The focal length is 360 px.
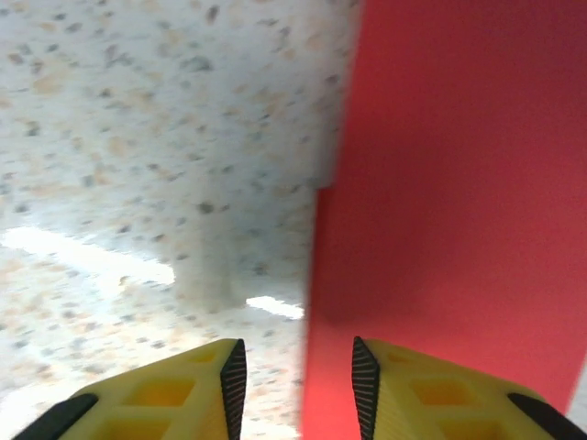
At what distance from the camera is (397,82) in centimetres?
9.6

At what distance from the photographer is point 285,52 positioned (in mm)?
90

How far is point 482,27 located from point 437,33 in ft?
0.042

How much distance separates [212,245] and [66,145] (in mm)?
45

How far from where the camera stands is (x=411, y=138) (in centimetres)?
10.0

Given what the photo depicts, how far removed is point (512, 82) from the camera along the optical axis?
99 millimetres

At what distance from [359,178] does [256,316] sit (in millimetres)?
53

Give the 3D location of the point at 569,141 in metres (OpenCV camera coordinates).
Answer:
(0.082, -0.024, 0.106)

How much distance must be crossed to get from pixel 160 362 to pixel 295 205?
52 mm

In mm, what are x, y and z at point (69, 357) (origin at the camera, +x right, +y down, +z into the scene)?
(-69, 41, 108)

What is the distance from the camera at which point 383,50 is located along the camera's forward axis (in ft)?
0.305

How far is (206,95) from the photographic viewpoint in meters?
0.091

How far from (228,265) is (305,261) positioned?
2.3 cm

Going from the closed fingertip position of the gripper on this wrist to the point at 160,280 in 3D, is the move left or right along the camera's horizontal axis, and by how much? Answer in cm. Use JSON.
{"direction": "left", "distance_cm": 4.1}

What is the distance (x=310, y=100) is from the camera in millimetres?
95

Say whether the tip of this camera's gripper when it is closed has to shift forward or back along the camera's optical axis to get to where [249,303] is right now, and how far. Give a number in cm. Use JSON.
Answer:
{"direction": "forward", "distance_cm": 1.7}

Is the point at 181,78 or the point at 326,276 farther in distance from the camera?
the point at 326,276

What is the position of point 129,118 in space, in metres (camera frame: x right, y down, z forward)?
(-0.042, -0.027, 0.091)

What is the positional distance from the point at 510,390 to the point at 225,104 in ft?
0.287

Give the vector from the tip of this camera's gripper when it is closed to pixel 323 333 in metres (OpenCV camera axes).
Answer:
(0.008, 0.001, 0.023)

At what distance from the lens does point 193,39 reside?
0.087 meters

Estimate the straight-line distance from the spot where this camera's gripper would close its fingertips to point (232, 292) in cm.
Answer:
2.9

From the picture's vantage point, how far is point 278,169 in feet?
0.325
